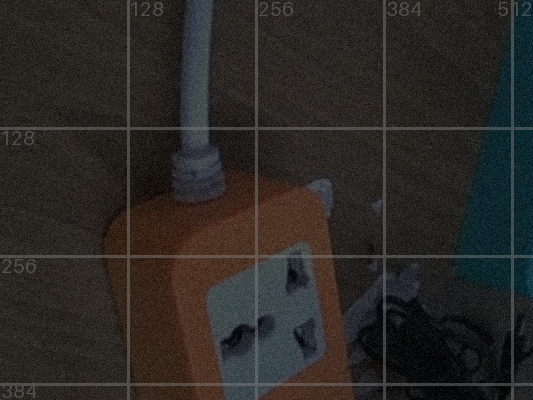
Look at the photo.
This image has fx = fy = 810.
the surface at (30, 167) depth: 7.5 inches
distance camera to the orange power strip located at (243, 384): 7.9 inches
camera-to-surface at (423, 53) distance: 10.8 inches
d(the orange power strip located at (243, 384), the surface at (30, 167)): 2.9 inches
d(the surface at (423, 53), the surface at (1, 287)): 6.3 inches
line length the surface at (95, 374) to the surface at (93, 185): 1.9 inches
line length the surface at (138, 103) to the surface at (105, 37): 0.7 inches
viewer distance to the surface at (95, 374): 8.3 inches
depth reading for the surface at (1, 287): 7.5 inches
